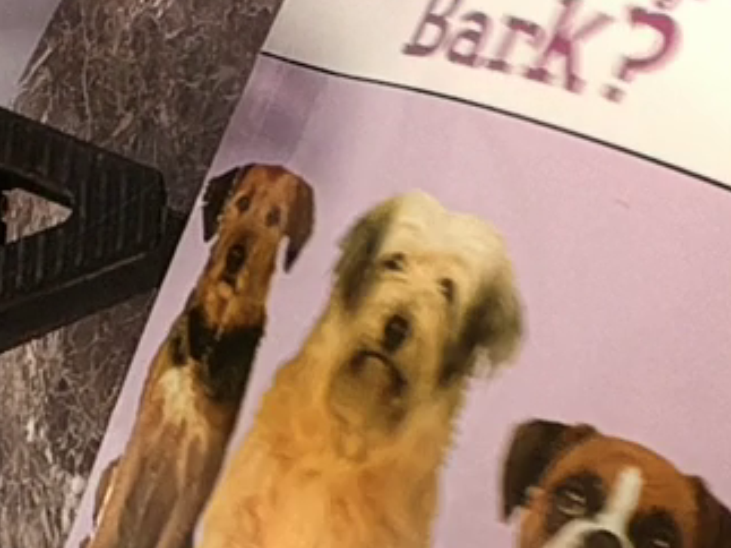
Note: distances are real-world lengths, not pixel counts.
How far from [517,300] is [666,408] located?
29 millimetres

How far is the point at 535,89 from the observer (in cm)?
12.5

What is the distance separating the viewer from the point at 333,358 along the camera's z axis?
5.46 inches

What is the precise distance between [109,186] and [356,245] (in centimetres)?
4.7

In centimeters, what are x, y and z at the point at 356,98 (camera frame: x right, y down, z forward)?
(-0.2, -3.6, 15.5)

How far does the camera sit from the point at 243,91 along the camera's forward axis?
187 millimetres

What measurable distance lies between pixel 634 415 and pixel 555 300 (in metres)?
0.02

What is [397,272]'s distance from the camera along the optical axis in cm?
13.4

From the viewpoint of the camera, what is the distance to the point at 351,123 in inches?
6.07

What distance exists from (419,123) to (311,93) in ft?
0.12

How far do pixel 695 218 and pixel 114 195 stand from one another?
9.9cm

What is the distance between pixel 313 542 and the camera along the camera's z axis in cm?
12.9

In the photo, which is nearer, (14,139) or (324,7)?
(14,139)

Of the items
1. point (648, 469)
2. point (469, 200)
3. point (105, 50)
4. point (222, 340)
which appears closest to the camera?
point (648, 469)

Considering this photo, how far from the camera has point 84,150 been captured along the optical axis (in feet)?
0.45

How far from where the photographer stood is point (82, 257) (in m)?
0.14

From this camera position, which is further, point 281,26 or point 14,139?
point 281,26

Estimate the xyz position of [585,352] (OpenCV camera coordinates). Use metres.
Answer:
(0.031, 0.011, 0.108)

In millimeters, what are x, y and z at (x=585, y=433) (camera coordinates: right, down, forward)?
(31, 22, 104)

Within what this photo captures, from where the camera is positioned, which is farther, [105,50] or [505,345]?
[105,50]

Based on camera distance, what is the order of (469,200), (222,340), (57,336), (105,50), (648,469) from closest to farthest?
(648,469)
(469,200)
(222,340)
(57,336)
(105,50)

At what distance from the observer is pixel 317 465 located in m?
0.13

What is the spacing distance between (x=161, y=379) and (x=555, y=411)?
0.337 ft
